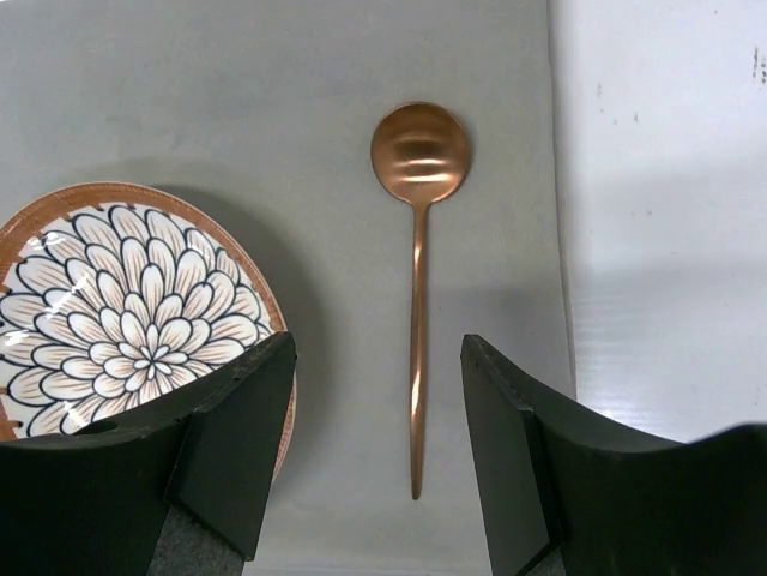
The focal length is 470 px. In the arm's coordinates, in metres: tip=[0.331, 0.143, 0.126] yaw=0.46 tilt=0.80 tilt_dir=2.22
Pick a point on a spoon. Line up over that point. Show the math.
Spoon: pixel (416, 301)
Going straight down, the gripper lands at: (424, 302)
Error right in the picture ≈ -0.004 m
Error up in the picture ≈ 0.000 m
Picture right, in the arm's axes = (cos(yaw), sin(yaw)) = (cos(0.46), sin(0.46)) = (0.896, 0.444)
Picture up, in the arm's axes = (-sin(yaw), cos(yaw)) = (-0.444, 0.896)
Move = error right × picture right + error up × picture up = -0.004 × (0.896, 0.444) + 0.000 × (-0.444, 0.896) = (-0.004, -0.002) m
Goal = tip + move = (0.331, 0.143) + (-0.004, -0.002) = (0.327, 0.141) m
Length of the move = √((-0.004)² + (-0.002)²) = 0.004 m
Lined up before the move (within 0.02 m)? 0.004 < 0.02, so yes
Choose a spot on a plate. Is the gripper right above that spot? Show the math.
Plate: pixel (121, 301)
Going straight down, the gripper lands at: (424, 302)
Error right in the picture ≈ -0.180 m
Error up in the picture ≈ -0.002 m
Picture right, in the arm's axes = (cos(yaw), sin(yaw)) = (cos(0.46), sin(0.46)) = (0.896, 0.444)
Picture up, in the arm's axes = (-sin(yaw), cos(yaw)) = (-0.444, 0.896)
Move = error right × picture right + error up × picture up = -0.180 × (0.896, 0.444) + (-0.002) × (-0.444, 0.896) = (-0.160, -0.082) m
Goal = tip + move = (0.331, 0.143) + (-0.160, -0.082) = (0.171, 0.061) m
Length of the move = √((-0.160)² + (-0.082)²) = 0.180 m
Lined up (within 0.02 m)? 0.180 ≥ 0.02, so no
